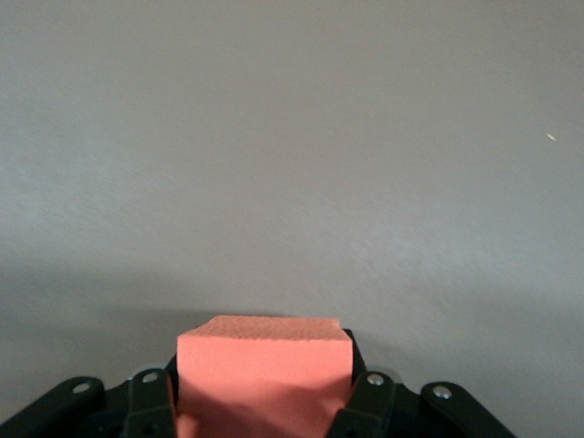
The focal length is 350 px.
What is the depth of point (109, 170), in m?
0.21
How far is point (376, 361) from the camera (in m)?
0.21
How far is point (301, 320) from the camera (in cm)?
16.4
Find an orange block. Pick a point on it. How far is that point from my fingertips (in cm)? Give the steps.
Where the fingertips would meet: pixel (272, 356), depth ≈ 16.4 cm
Orange block: pixel (260, 376), depth ≈ 11.9 cm
Ahead = object depth − fingertip depth = 11.9 − 16.4 = -4.5 cm
Right of the fingertips ≈ -0.1 cm
Down from the fingertips ≈ -1.0 cm
Straight-line distance = √(ahead² + right² + down²) = √((-4.5)² + (-0.1)² + (-1.0)²) = 4.6 cm
